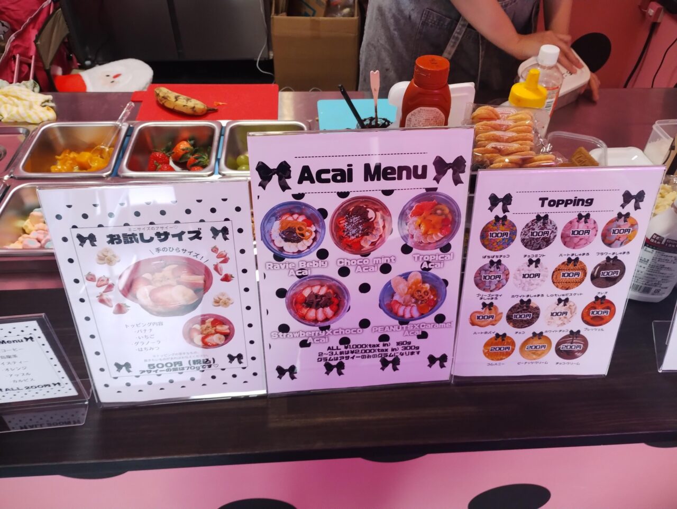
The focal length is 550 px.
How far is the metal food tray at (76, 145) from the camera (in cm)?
98.5
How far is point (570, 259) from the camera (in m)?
0.543
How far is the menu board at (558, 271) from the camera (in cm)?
57.9
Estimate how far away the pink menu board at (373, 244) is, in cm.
56.4
